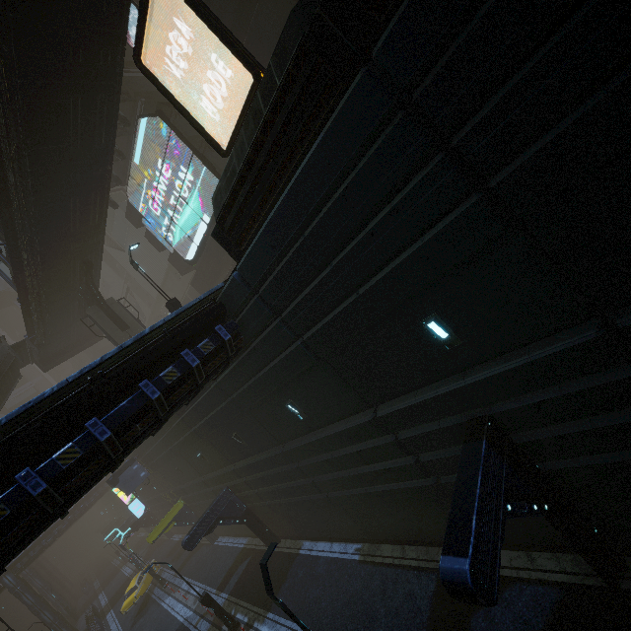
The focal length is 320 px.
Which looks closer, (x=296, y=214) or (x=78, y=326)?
(x=296, y=214)

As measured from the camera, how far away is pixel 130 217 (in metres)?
28.7

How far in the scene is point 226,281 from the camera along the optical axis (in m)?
10.2

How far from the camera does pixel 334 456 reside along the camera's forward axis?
1179cm

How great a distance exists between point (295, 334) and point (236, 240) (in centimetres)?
327

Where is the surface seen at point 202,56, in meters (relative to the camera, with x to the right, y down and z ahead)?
(-10.70, -24.52, 29.89)

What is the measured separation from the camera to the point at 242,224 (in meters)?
8.77

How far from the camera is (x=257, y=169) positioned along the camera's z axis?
7637 mm

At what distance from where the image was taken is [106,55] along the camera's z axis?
43.8 ft

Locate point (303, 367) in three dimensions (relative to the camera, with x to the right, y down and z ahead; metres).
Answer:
(-0.39, 1.64, 9.97)

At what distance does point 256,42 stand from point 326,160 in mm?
14738

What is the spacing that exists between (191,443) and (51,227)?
15.0m

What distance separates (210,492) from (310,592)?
35.3 ft

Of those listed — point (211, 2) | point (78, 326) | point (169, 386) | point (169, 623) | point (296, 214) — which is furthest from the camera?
point (78, 326)

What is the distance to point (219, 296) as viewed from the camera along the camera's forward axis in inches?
406

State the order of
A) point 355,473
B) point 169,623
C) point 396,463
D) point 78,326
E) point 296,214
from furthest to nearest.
point 78,326, point 169,623, point 355,473, point 396,463, point 296,214

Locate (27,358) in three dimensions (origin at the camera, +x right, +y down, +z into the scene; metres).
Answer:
(-26.92, 4.00, 29.45)

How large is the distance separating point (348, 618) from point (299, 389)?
9.16 meters

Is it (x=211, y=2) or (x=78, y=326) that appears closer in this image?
(x=211, y=2)

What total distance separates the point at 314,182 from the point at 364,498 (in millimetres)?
11569

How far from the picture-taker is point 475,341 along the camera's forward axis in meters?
6.88

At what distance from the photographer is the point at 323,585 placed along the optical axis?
14320mm

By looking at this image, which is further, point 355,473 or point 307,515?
point 307,515
